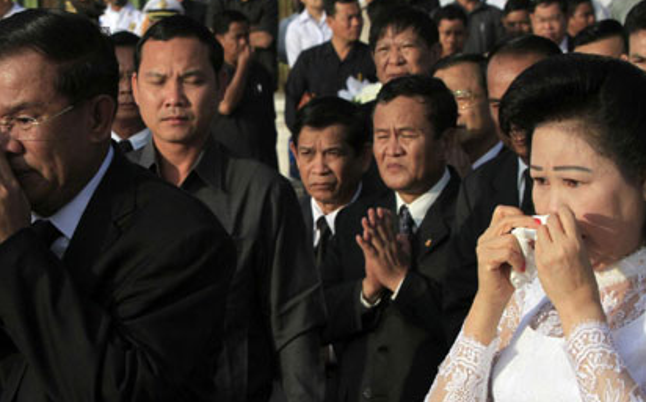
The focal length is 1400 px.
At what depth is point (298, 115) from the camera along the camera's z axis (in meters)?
5.65

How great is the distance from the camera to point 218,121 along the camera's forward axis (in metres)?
9.42

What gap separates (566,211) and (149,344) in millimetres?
798

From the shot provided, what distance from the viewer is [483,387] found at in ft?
9.08

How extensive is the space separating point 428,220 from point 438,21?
5.08 meters

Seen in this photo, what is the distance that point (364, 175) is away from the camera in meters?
6.36

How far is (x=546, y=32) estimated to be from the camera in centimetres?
919

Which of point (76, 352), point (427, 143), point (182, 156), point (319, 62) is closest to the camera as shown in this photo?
point (76, 352)

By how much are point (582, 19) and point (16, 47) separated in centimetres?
838

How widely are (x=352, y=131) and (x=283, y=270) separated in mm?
1587

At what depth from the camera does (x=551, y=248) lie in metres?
2.50

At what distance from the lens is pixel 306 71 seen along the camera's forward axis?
32.2 ft

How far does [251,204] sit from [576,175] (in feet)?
5.19

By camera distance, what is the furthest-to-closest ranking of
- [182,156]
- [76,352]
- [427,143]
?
[427,143], [182,156], [76,352]

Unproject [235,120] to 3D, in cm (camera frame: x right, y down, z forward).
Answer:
(-59, -55, 943)

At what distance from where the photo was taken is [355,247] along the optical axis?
4982mm

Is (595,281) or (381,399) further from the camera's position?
(381,399)

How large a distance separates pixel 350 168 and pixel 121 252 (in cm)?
298

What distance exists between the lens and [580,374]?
8.08 feet

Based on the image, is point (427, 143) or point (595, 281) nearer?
point (595, 281)

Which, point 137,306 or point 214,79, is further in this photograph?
point 214,79

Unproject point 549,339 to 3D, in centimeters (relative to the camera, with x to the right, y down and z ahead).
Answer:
(44, 27, 271)

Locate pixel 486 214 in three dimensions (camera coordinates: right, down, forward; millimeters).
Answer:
(528, 43, 4516)
